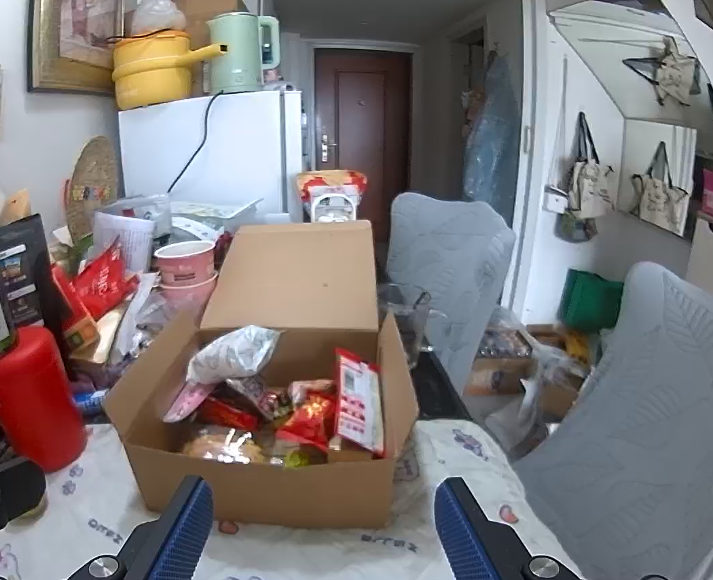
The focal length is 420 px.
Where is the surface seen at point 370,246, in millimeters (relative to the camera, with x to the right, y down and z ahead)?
(22, -67, 641)

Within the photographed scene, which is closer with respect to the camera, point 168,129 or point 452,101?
point 168,129

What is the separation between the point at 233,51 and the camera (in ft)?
3.14

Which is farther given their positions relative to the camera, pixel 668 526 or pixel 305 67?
pixel 305 67

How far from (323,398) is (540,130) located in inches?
72.31

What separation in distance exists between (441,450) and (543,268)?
1854mm

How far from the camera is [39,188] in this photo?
69.9 cm

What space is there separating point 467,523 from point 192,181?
112.2cm

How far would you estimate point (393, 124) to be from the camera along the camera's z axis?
12.460ft

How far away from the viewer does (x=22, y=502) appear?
0.283ft

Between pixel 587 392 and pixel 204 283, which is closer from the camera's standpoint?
pixel 204 283

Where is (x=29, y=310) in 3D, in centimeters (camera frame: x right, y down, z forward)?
(-40.5, 0.5, 40.6)

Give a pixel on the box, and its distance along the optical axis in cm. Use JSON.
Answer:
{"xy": [265, 485], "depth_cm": 29.4}

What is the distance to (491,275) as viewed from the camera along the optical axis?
0.65 m

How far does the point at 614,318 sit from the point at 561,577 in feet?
7.37

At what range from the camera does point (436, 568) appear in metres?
0.28

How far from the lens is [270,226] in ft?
2.27

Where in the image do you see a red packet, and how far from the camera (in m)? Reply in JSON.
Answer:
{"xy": [360, 400], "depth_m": 0.407}

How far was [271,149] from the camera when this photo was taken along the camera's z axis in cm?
106.3
